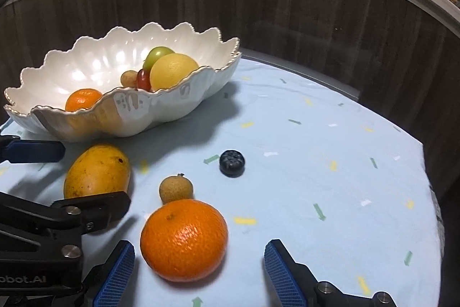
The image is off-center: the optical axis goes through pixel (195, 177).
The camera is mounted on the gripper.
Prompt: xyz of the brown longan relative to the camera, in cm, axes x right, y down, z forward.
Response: (-1.5, 0.4, 14.4)

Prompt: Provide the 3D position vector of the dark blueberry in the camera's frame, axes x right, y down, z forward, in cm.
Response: (2.6, -1.6, 17.0)

